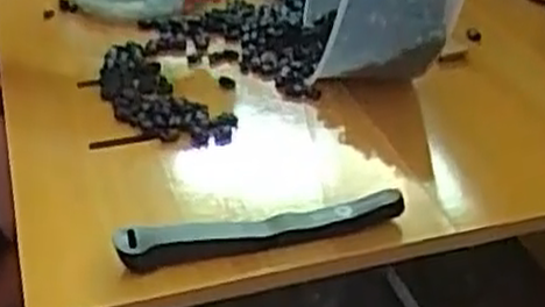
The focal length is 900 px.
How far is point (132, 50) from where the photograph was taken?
35.79 inches

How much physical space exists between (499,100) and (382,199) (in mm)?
237

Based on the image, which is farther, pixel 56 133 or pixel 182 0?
pixel 182 0

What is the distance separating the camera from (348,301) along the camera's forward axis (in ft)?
4.043

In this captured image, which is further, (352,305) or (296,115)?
(352,305)

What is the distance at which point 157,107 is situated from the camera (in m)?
0.783

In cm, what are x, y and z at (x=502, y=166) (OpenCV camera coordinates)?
(22.1, 1.3, 87.2)

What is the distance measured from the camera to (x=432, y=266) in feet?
3.842

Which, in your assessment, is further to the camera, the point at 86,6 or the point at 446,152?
the point at 86,6

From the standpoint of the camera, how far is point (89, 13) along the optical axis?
0.982 metres

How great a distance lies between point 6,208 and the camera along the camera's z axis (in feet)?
2.568

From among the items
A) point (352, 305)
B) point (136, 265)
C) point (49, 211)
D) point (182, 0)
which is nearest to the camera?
point (136, 265)

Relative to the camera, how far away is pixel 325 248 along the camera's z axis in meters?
0.638

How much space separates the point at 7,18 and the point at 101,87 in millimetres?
255

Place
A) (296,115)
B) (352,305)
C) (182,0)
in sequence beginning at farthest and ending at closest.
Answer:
(352,305), (182,0), (296,115)

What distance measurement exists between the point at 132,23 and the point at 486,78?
370 mm

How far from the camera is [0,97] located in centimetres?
84.2

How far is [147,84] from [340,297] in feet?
1.694

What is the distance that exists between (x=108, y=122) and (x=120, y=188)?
0.085 m

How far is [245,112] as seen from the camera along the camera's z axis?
0.814 meters

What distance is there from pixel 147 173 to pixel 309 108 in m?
0.173

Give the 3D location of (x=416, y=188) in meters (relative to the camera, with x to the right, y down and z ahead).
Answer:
(0.131, 0.032, 0.824)

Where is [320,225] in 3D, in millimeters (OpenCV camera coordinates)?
(35, 51, 649)
